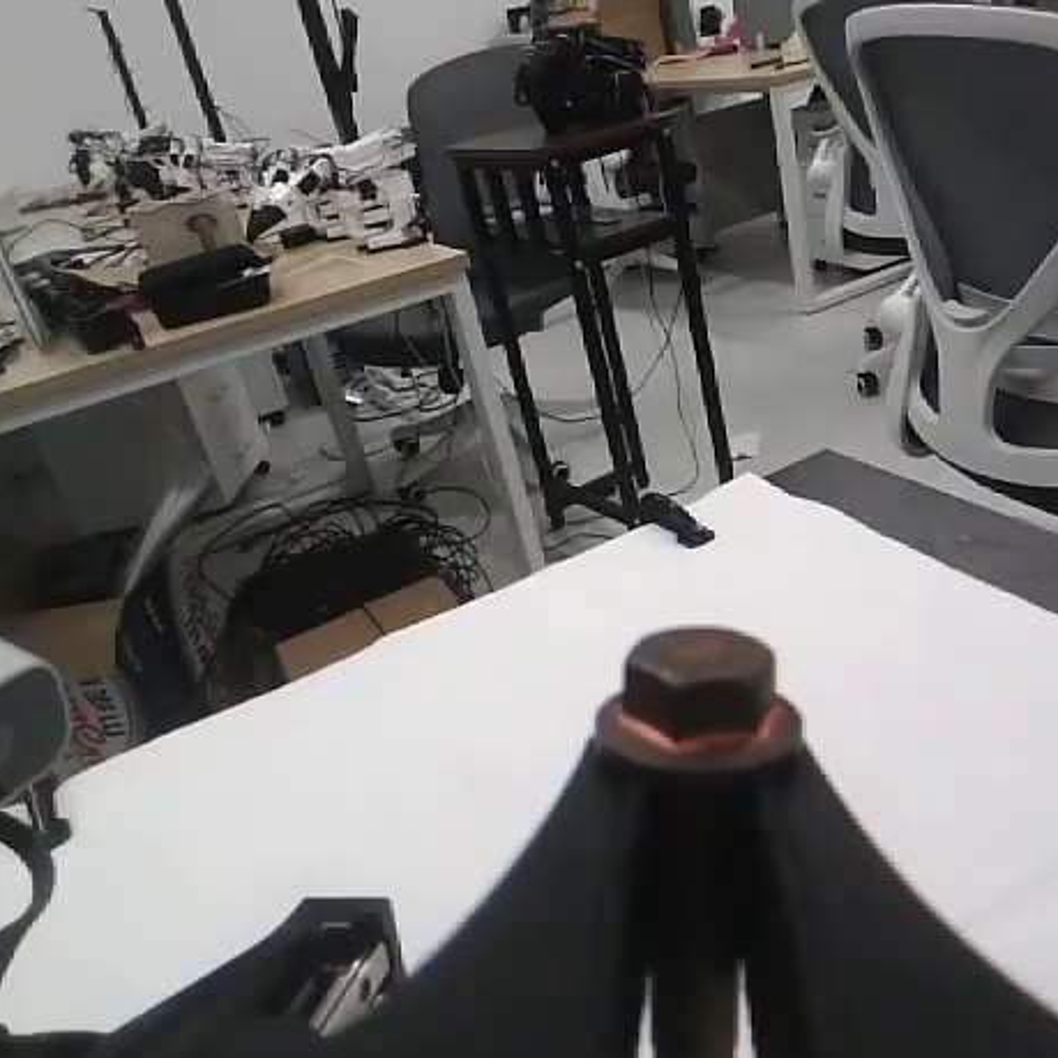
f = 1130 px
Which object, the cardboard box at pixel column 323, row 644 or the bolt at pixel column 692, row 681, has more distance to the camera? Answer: cardboard box
